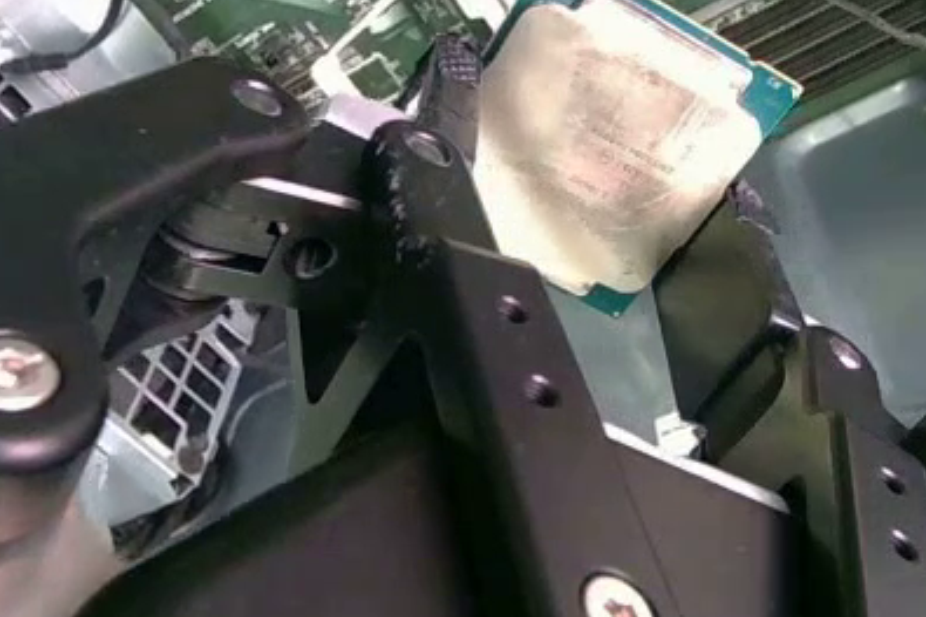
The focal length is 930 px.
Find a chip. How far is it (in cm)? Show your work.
Pixel: (613, 139)
Endpoints: (482, 68), (714, 206)
Apparent size = √((714 − 482)² + (206 − 68)²) = 270 px
Physical size ≈ 4.2 cm
Depth = focal length × physical size ÷ apparent size = 930 × 4.2 ÷ 270 = 14.5 cm
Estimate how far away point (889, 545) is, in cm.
8.4
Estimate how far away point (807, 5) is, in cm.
29.5
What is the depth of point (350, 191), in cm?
11.3
